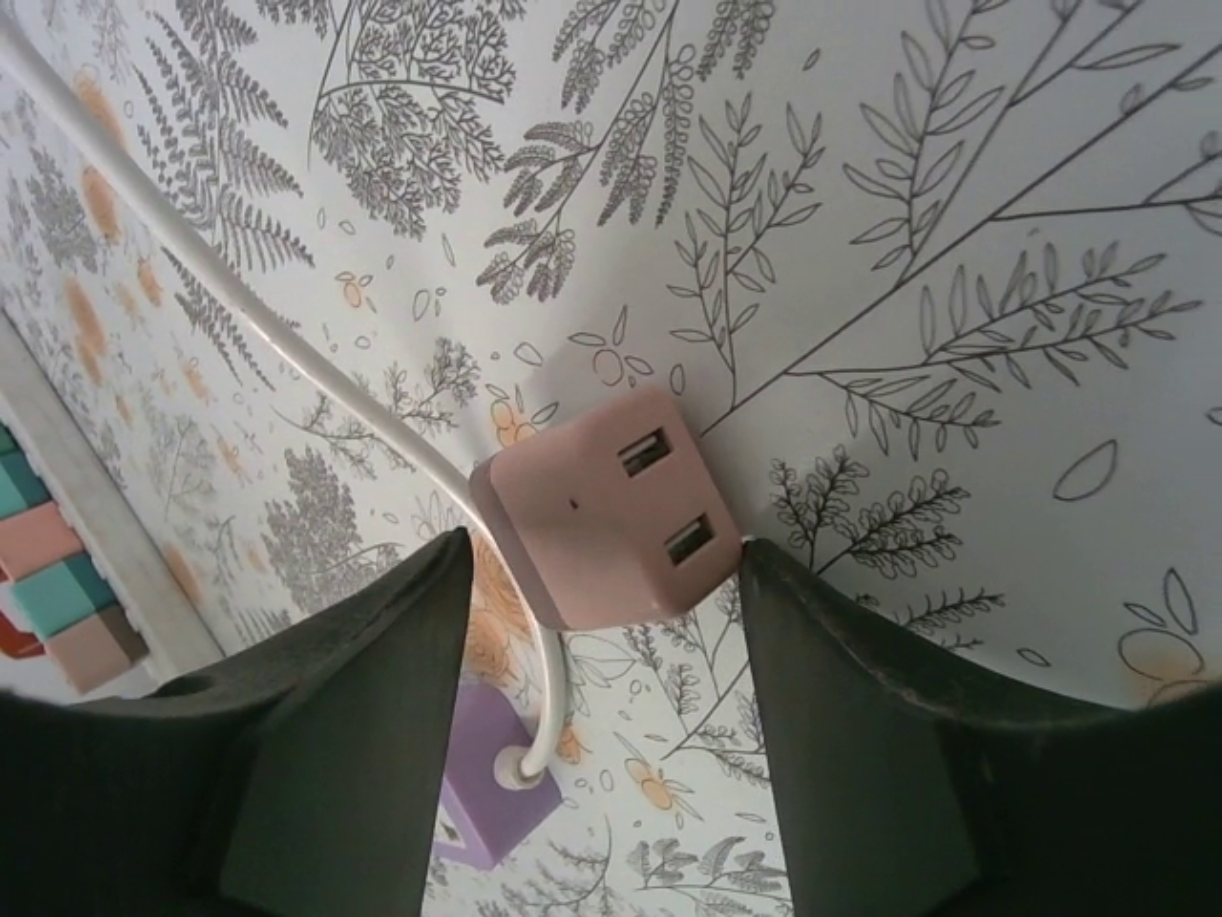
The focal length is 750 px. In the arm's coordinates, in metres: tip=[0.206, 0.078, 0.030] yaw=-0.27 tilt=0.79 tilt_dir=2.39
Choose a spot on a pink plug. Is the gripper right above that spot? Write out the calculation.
Pink plug: pixel (604, 511)
Going straight down, the gripper lands at: (606, 552)
Error right in the picture ≈ 0.006 m
Error up in the picture ≈ 0.016 m
Picture right, in the arm's axes = (cos(yaw), sin(yaw)) = (cos(-0.27), sin(-0.27)) = (0.964, -0.267)
Picture up, in the arm's axes = (-sin(yaw), cos(yaw)) = (0.267, 0.964)
Move = error right × picture right + error up × picture up = 0.006 × (0.964, -0.267) + 0.016 × (0.267, 0.964) = (0.010, 0.014) m
Target = tip + move = (0.206, 0.078) + (0.010, 0.014) = (0.216, 0.092) m
Length of the move = √(0.010² + 0.014²) = 0.017 m
Lined up (within 0.02 m)? 0.017 < 0.02, so yes
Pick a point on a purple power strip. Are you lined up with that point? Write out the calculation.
Purple power strip: pixel (485, 820)
Going straight down, the gripper lands at: (606, 552)
Error right in the picture ≈ -0.050 m
Error up in the picture ≈ -0.134 m
Picture right, in the arm's axes = (cos(yaw), sin(yaw)) = (cos(-0.27), sin(-0.27)) = (0.964, -0.267)
Picture up, in the arm's axes = (-sin(yaw), cos(yaw)) = (0.267, 0.964)
Move = error right × picture right + error up × picture up = -0.050 × (0.964, -0.267) + (-0.134) × (0.267, 0.964) = (-0.084, -0.116) m
Target = tip + move = (0.206, 0.078) + (-0.084, -0.116) = (0.122, -0.038) m
Length of the move = √((-0.084)² + (-0.116)²) = 0.143 m
Lined up (within 0.02 m)? 0.143 ≥ 0.02, so no
